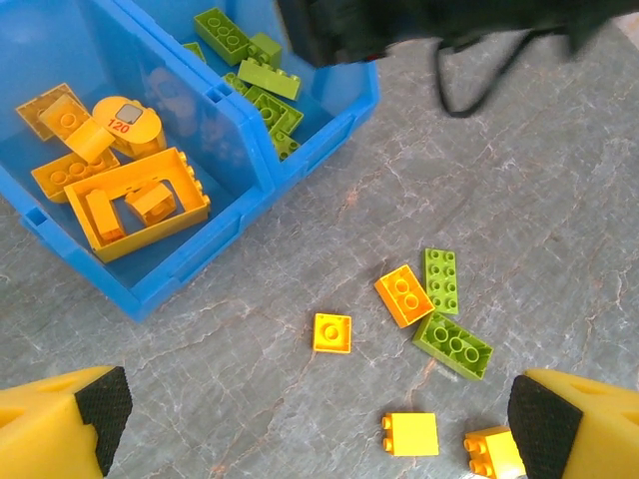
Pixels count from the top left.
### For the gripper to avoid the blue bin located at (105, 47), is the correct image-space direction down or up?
down

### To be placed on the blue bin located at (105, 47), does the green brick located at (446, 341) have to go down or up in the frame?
up

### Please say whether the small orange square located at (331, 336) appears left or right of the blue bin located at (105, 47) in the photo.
right

